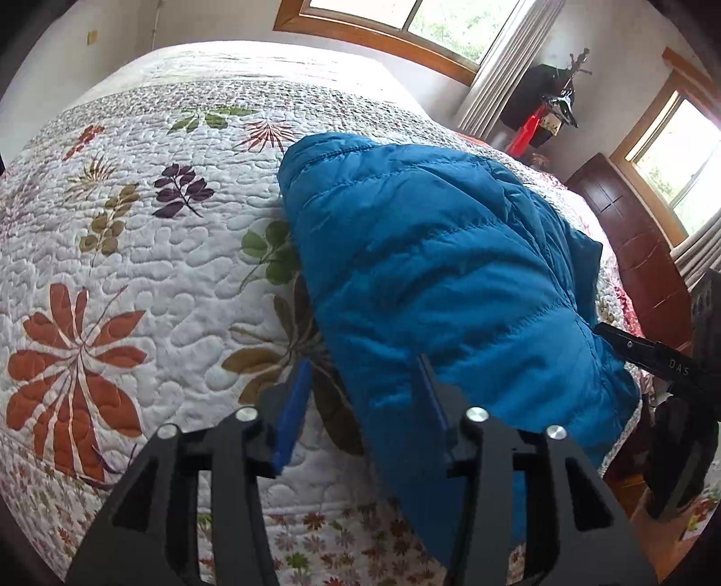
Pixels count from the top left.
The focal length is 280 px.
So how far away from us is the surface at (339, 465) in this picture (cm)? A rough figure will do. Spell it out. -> fifteen centimetres
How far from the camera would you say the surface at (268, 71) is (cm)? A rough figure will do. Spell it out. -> forty-six centimetres
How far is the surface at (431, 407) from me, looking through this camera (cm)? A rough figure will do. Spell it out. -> eight centimetres
